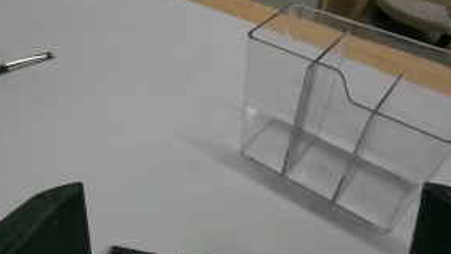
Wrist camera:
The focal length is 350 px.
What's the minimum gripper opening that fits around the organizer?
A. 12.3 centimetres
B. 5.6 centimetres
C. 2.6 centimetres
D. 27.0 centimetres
A
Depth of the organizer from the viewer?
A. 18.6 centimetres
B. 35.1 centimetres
A
